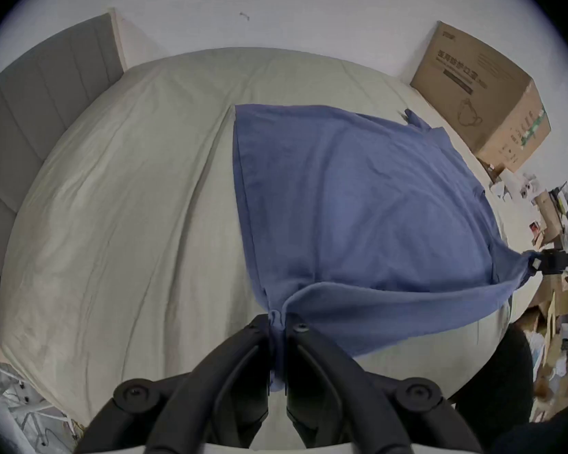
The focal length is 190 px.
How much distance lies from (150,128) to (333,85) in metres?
0.490

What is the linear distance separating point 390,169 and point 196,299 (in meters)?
0.339

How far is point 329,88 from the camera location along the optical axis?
1.444 feet

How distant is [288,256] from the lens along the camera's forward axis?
0.197m

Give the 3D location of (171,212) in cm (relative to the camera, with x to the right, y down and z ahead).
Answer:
(-13.5, -1.8, 20.7)

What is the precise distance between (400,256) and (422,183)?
17.8cm

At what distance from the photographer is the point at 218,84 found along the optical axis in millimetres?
379

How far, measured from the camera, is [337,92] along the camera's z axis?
1.416 feet

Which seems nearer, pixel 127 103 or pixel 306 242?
pixel 306 242

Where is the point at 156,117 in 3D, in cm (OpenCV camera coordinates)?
(-25.2, -22.3, 29.6)

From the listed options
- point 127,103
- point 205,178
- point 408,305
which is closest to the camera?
point 408,305

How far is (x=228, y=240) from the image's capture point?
7.96 inches

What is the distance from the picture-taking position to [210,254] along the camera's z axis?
193mm

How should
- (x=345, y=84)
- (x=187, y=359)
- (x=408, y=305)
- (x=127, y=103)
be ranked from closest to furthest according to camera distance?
(x=187, y=359)
(x=408, y=305)
(x=127, y=103)
(x=345, y=84)

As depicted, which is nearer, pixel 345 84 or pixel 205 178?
pixel 205 178

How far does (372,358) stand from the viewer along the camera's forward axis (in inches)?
6.30

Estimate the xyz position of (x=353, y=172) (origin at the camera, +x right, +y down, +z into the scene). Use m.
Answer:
(0.102, -0.081, 0.269)

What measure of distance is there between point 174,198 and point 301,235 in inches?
6.34

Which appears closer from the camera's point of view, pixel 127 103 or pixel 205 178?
pixel 205 178

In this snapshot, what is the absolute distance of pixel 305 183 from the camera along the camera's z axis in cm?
24.7

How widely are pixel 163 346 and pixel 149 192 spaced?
0.620 feet

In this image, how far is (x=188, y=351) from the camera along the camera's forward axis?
144mm

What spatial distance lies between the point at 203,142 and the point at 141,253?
18.8cm
